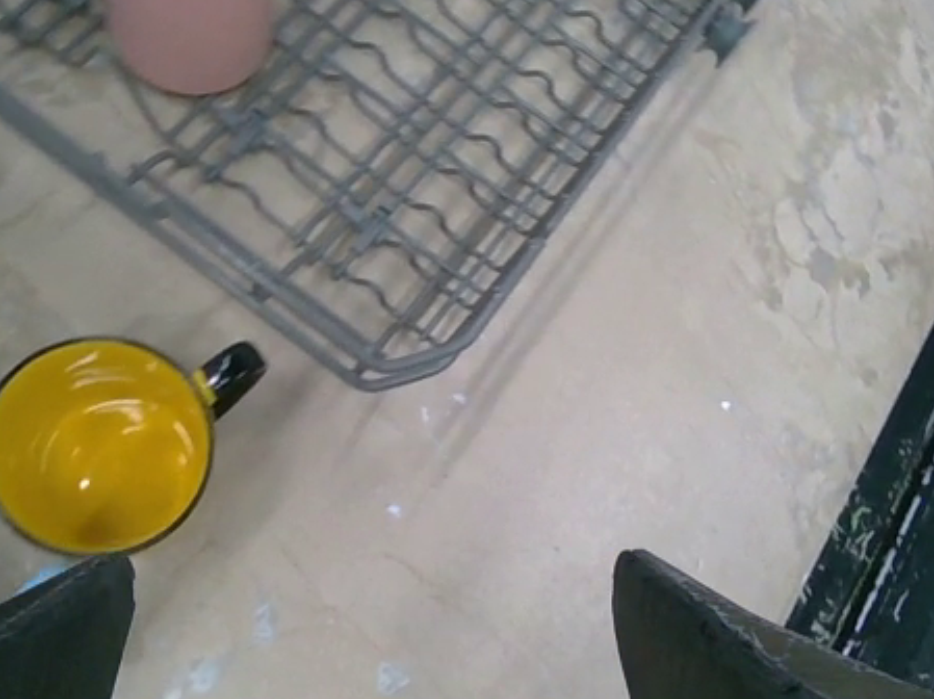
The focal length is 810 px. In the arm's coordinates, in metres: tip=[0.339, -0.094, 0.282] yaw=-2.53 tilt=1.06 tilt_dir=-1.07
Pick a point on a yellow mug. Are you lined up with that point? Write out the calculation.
Yellow mug: pixel (98, 431)
Where the gripper would land if lowered straight down: (294, 600)
Error right in the picture ~ -0.097 m
Error up in the picture ~ 0.080 m
Picture right, in the arm's axes = (cos(yaw), sin(yaw)) = (cos(-2.53), sin(-2.53)) = (-0.819, -0.574)
Picture up, in the arm's axes = (-sin(yaw), cos(yaw)) = (0.574, -0.819)
Move = error right * picture right + error up * picture up = -0.097 * (-0.819, -0.574) + 0.080 * (0.574, -0.819) = (0.125, -0.010) m
Target = tip + move = (0.339, -0.094) + (0.125, -0.010) = (0.464, -0.104) m
Length of the move = sqrt(0.125**2 + (-0.010)**2) = 0.125 m
Lined up (within 0.02 m)? 0.125 >= 0.02, so no
